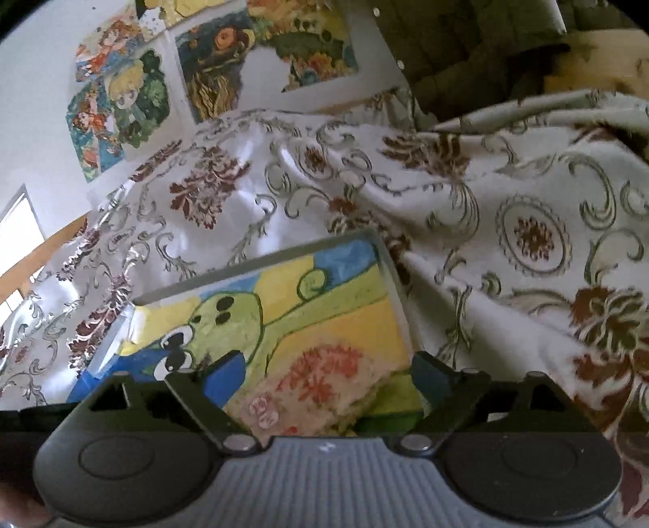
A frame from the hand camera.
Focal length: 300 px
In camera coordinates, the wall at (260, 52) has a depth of 70.3 cm.
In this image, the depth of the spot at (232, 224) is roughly 41.1 cm.
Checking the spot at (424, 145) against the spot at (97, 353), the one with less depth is the spot at (97, 353).
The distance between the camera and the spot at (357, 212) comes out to 36.6 cm.
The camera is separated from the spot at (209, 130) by 57.9 cm.
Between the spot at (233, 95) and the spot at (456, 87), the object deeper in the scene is the spot at (233, 95).
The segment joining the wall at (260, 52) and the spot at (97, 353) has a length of 89.4 cm.
